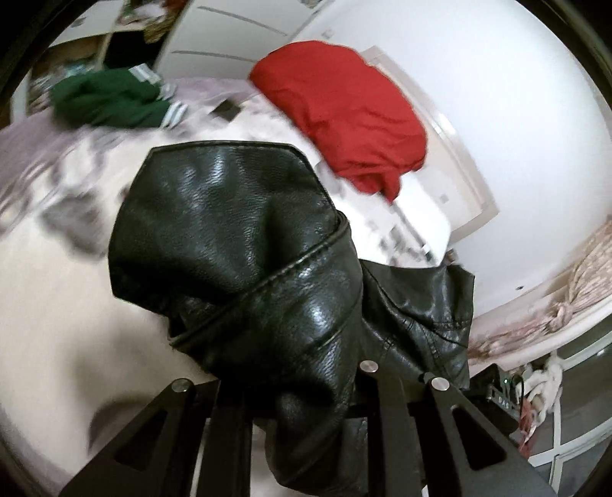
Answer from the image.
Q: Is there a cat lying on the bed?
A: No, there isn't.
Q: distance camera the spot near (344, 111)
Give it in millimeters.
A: 750 millimetres
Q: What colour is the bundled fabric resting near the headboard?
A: Red
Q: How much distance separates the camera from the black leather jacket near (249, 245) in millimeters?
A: 69 millimetres
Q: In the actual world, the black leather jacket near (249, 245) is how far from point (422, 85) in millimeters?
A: 1587 millimetres
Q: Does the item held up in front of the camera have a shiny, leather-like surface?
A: Yes, its surface is shiny and looks like leather.
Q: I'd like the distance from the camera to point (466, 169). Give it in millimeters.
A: 1127 millimetres
